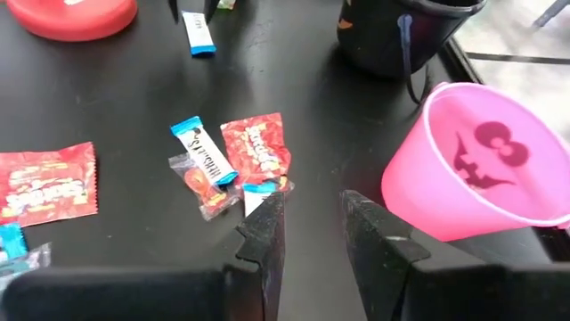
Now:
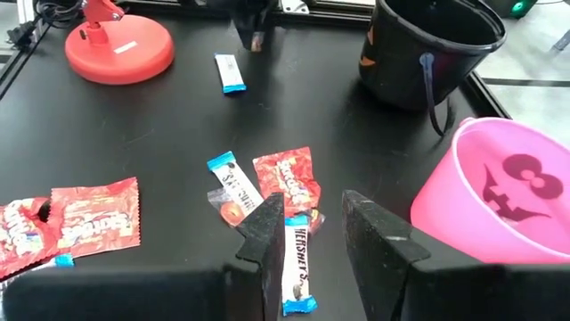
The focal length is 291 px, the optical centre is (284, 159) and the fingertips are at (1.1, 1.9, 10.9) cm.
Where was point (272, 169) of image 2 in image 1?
[240, 135]
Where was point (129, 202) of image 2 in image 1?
[84, 169]
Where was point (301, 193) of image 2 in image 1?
[270, 160]
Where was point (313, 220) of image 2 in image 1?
[282, 187]
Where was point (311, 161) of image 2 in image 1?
[282, 128]
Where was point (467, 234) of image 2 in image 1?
[434, 201]
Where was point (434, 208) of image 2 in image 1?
[405, 177]
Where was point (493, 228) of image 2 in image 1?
[462, 197]
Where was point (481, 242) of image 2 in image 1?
[449, 211]
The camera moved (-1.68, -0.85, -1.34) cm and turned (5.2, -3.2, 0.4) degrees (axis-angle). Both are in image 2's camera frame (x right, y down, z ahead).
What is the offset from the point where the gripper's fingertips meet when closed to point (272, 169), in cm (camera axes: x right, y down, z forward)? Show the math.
In image 1: (240, 135)
Lens distortion: small
Without the rotation = (240, 135) rotated by (-5.2, 3.2, -0.4) degrees = (257, 162)
Shift in x = 257 - 272 = -15 px
Pixels from centre = 257 - 284 = -27 px
Depth = (focal length * move right - pixels from centre * move ahead) / shift = (291 * (-1.68) - (-27) * (-1.34)) / (-15) = (-488.88 - 36.18) / (-15) = -525.06 / (-15) = 35.0 cm
Right of the camera = (x - centre x) * depth / focal length = (272 - 284) * 35.0 / 291 = -1.4 cm
Down from the camera = (y - centre y) * depth / focal length = (169 - 159) * 35.0 / 291 = 1.2 cm
Offset = (right, down, depth) - fingertips = (-1.4, 1.2, 35.0) - (1.1, 1.9, 10.9) = (-2.5, -0.7, 24.1) cm
Is that point where the fingertips would close? no
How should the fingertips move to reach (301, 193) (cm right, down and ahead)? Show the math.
In image 1: (270, 160)
Lens distortion: small
Without the rotation = (270, 160) rotated by (-5.2, 3.2, -0.4) degrees = (286, 187)
Shift in x = 286 - 301 = -15 px
Pixels from centre = 286 - 284 = 2 px
Depth = (focal length * move right - pixels from centre * move ahead) / shift = (291 * (-1.68) - 2 * (-1.34)) / (-15) = (-488.88 - (-2.68)) / (-15) = -486.2 / (-15) = 32.4 cm
Right of the camera = (x - centre x) * depth / focal length = (301 - 284) * 32.4 / 291 = 1.9 cm
Down from the camera = (y - centre y) * depth / focal length = (193 - 159) * 32.4 / 291 = 3.8 cm
Offset = (right, down, depth) - fingertips = (1.9, 3.8, 32.4) - (1.1, 1.9, 10.9) = (0.8, 1.9, 21.5) cm
Is that point where the fingertips would close? no
